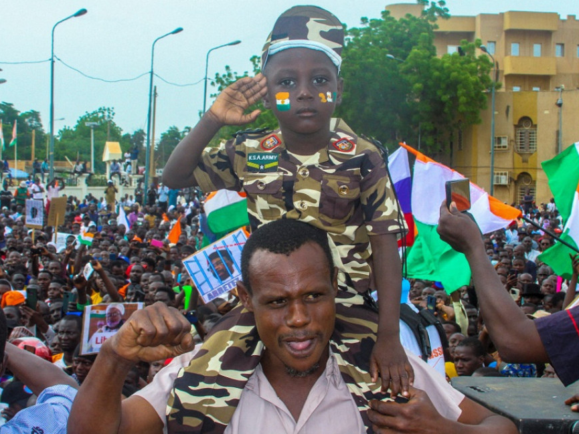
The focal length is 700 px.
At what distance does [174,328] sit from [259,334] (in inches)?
20.1

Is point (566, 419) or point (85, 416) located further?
point (566, 419)

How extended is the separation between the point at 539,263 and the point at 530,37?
149ft

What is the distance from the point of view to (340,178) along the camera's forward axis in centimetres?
293

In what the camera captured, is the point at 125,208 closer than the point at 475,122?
Yes

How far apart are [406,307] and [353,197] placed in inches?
52.7

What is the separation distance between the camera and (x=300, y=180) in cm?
295

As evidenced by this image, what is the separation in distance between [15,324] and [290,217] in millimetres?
4644

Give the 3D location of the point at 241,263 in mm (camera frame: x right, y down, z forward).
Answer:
(-186, 183, 2735)

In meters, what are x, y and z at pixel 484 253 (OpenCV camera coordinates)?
(0.72, 0.13, 2.58)

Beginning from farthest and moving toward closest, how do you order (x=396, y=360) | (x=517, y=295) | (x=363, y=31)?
(x=363, y=31)
(x=517, y=295)
(x=396, y=360)

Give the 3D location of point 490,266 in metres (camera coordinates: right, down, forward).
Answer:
(0.75, 0.18, 2.58)

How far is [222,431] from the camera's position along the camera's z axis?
251 cm

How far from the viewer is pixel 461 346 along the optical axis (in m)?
6.26

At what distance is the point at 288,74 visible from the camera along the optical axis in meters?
2.94

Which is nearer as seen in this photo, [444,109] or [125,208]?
[125,208]

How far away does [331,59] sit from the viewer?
9.78 feet

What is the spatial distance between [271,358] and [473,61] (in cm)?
3965

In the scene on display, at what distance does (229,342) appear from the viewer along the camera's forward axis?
2630 mm

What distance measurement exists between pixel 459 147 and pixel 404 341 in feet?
138

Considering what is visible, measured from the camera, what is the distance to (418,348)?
391 centimetres

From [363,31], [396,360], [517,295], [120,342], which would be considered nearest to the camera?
[120,342]

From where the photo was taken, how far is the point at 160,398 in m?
2.49
